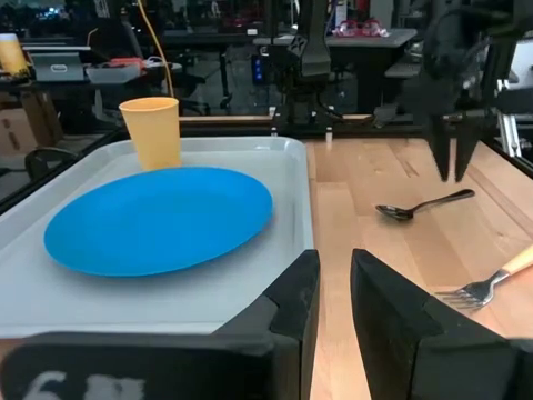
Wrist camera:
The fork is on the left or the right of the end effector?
The fork? right.
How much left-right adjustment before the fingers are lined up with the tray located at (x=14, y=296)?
From here, 26.9 centimeters left.
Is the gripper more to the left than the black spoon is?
yes
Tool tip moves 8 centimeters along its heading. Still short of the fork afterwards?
yes
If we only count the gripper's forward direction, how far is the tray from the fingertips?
It's 17.6 centimeters.
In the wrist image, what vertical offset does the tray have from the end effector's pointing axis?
13.3 centimeters down in the tool frame.
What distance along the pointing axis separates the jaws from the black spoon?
The black spoon: 30.9 centimeters.
